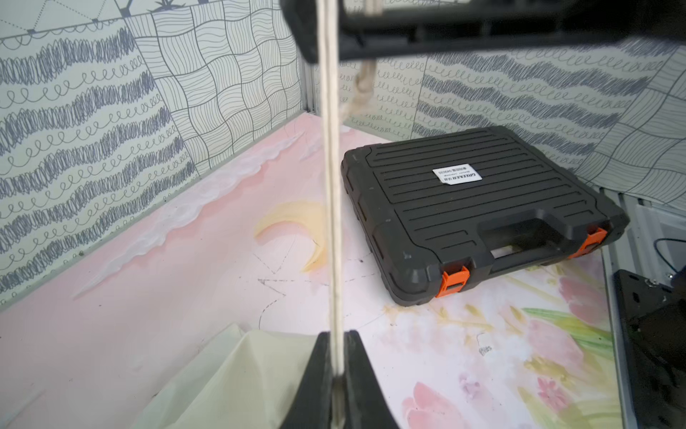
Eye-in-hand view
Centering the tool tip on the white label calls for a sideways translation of 21 cm to the right.
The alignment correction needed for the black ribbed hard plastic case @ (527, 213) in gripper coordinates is 28 cm to the right and 8 cm down.
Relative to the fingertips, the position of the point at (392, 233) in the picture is higher.
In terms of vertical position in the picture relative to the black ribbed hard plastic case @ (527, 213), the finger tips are further down.
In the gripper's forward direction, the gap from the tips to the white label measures 33 cm.
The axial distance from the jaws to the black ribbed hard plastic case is 25 cm.
